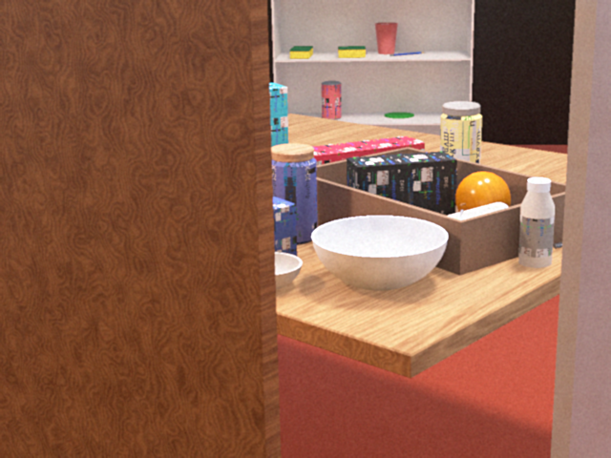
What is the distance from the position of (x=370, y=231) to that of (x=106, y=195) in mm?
497

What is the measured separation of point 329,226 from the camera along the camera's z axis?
4.649 feet

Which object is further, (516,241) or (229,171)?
(516,241)

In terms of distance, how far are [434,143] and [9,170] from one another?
1.19 meters

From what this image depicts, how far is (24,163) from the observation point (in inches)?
44.54

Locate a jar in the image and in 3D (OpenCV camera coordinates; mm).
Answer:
(297, 184), at (-12, -64, 1501)

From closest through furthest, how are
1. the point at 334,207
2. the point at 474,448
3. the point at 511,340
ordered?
the point at 334,207 → the point at 474,448 → the point at 511,340

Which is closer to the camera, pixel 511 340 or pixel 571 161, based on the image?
pixel 571 161

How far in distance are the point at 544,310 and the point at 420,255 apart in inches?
67.21

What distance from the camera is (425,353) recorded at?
1.17 meters

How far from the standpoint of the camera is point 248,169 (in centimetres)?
89.7

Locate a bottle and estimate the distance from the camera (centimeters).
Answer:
[537, 225], 139.8 centimeters

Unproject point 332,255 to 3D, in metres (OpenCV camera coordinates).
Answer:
(0.034, 0.033, 1.306)

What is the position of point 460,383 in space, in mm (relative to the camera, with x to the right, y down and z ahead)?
(370, 368, 2469)

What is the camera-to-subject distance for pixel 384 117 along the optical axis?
11.325ft

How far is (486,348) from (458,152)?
1.03 metres

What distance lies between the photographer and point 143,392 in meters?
1.08

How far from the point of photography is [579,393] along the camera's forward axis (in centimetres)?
101.8

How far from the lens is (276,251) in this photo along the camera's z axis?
1448 millimetres
